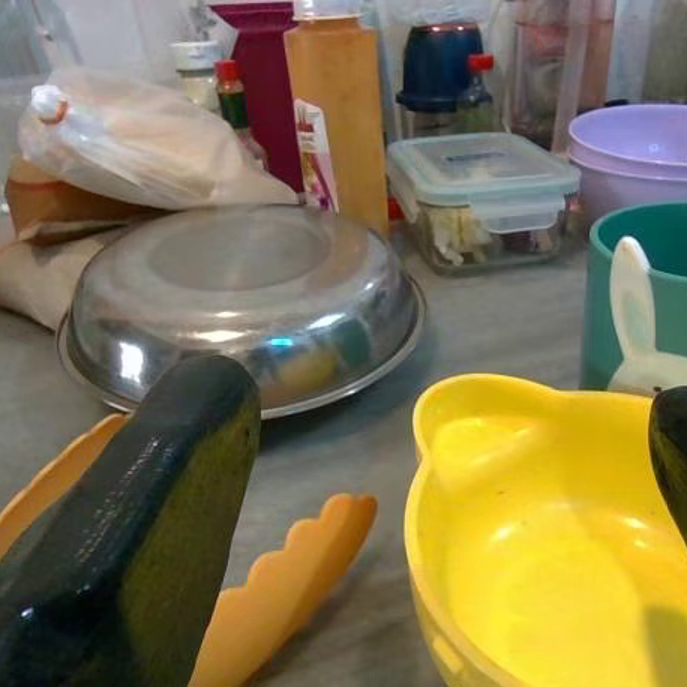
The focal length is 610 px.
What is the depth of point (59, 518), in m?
0.060
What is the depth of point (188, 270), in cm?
26.3
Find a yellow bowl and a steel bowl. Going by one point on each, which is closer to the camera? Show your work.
Yellow bowl: pixel (560, 603), depth ≈ 17.2 cm
Steel bowl: pixel (297, 293), depth ≈ 25.2 cm
Comparison: 17.2 < 25.2
Closer: yellow bowl
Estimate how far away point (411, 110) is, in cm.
54.5
